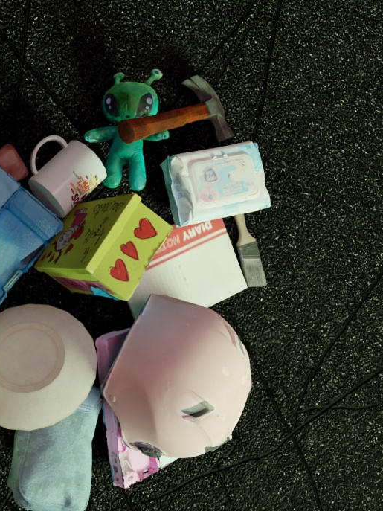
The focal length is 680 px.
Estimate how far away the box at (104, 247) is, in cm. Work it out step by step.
Edges: (134, 193), (72, 292)
Physical size across the view ~ 16.1 cm
Size in the image = sqrt((134 - 72)**2 + (292 - 193)**2) = 117 px
Depth = focal length * physical size / size in the image = 680 * 16.1 / 117 = 93.6 cm
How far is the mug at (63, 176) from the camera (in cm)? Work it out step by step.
Edges: (34, 196), (87, 146)
Physical size across the view ~ 10.6 cm
Size in the image = sqrt((87 - 34)**2 + (196 - 146)**2) = 73 px
Depth = focal length * physical size / size in the image = 680 * 10.6 / 73 = 98.7 cm
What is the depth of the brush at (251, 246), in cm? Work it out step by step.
Edges: (239, 214), (257, 287)
Physical size across the view ~ 12.6 cm
Size in the image = sqrt((257 - 239)**2 + (287 - 214)**2) = 75 px
Depth = focal length * physical size / size in the image = 680 * 12.6 / 75 = 114.2 cm
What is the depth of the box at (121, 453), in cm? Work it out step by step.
Edges: (98, 337), (147, 478)
Physical size across the view ~ 22.9 cm
Size in the image = sqrt((147 - 98)**2 + (478 - 337)**2) = 149 px
Depth = focal length * physical size / size in the image = 680 * 22.9 / 149 = 104.5 cm
